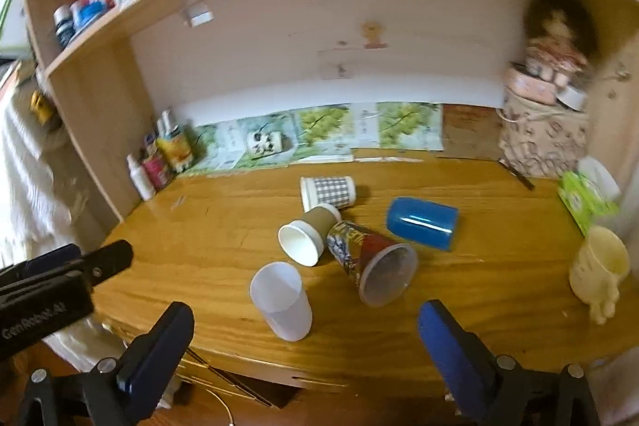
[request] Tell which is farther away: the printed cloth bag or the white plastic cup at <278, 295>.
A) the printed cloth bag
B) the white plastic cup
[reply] A
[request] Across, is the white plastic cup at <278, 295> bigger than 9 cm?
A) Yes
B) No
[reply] B
